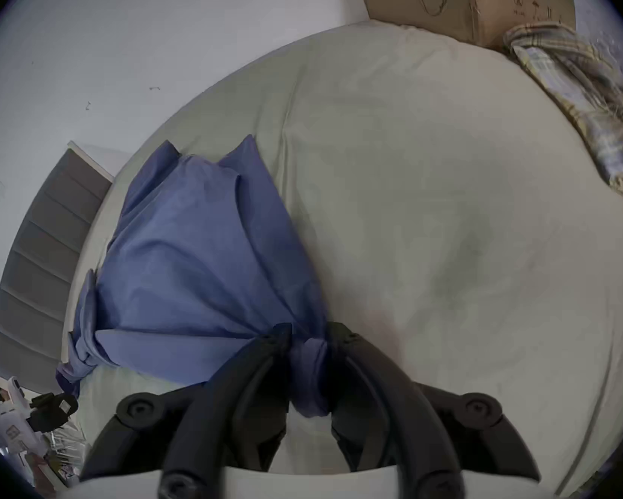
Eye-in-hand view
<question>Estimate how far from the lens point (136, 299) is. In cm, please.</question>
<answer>around 17.4 cm</answer>
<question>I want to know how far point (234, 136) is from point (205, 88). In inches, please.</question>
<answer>around 28.0 in</answer>
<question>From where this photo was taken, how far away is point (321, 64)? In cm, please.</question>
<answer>around 29.5 cm</answer>
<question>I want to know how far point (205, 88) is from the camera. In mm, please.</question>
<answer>around 642 mm</answer>
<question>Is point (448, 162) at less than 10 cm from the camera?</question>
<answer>no</answer>
